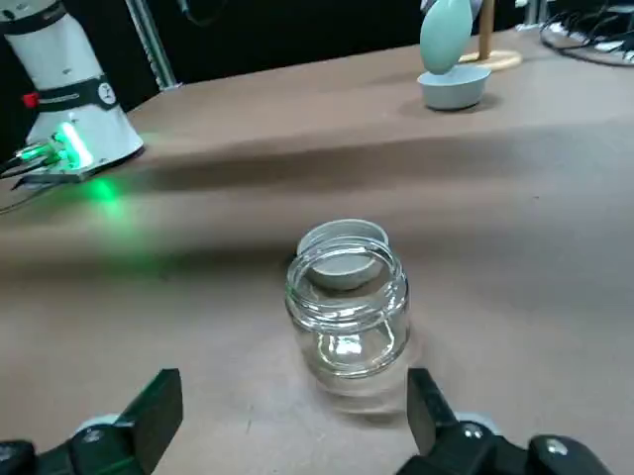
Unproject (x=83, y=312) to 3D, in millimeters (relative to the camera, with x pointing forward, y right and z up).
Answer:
(376, -232, -72)

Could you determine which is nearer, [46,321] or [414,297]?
[414,297]

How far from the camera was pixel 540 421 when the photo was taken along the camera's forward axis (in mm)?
217

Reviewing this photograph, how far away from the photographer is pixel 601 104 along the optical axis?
1.850 feet

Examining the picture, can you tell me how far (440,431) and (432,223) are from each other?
0.310 meters

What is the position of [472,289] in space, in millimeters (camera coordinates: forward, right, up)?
(309, 124, -41)

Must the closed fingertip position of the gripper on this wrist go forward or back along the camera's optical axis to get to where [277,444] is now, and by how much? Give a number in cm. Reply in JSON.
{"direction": "forward", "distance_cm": 7.8}

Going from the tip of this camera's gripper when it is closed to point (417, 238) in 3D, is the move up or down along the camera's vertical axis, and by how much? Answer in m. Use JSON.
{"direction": "up", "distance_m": 0.055}

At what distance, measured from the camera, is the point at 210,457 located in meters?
0.235

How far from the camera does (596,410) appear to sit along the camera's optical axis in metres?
0.217

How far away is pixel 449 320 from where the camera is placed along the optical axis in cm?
28.8

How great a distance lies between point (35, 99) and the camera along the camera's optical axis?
2.168ft

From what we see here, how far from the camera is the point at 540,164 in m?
0.451

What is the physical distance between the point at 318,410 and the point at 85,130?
0.667 metres

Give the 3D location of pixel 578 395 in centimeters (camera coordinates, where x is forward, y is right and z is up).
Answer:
(22.6, 15.4, -9.3)

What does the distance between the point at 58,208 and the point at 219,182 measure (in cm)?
27.2

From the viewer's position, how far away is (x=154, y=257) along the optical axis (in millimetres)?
436

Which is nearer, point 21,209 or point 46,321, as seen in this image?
point 46,321

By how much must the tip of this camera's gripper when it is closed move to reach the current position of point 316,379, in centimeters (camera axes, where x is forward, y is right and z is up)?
(11.1, 0.7, -4.3)

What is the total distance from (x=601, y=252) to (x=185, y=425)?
34.9 cm

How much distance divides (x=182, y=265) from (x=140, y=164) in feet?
1.287

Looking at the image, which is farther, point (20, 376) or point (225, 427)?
point (20, 376)

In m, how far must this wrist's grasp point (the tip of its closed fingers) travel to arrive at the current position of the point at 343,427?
0.104

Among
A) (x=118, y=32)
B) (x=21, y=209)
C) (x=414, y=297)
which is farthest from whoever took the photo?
(x=118, y=32)

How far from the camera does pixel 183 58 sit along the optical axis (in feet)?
4.186

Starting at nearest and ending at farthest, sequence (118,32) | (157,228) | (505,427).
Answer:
(505,427)
(157,228)
(118,32)

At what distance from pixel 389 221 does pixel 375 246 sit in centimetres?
14.4
